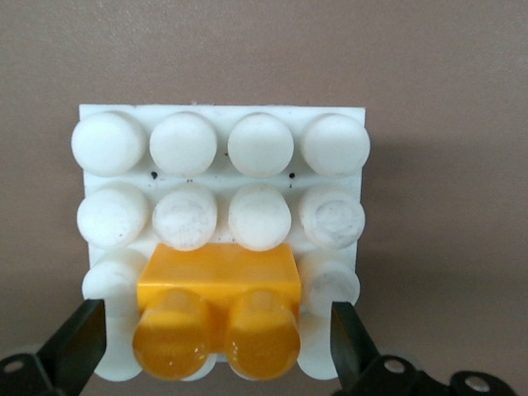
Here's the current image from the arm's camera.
Own-frame vertical fingertip shift toward the yellow block at (220, 284):
Up.
estimated depth of the yellow block at (220, 284):
14.4 centimetres.
